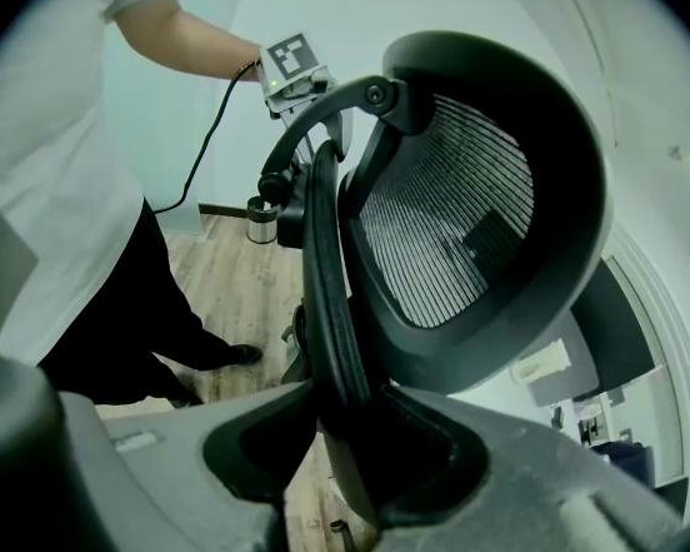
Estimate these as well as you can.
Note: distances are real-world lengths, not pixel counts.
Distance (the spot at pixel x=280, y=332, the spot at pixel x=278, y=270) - 50.2 centimeters
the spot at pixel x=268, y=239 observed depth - 154.8 centimeters
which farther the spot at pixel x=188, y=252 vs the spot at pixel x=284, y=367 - the spot at pixel x=188, y=252
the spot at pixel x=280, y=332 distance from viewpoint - 112.3 centimeters
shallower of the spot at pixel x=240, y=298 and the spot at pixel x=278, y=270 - the spot at pixel x=240, y=298
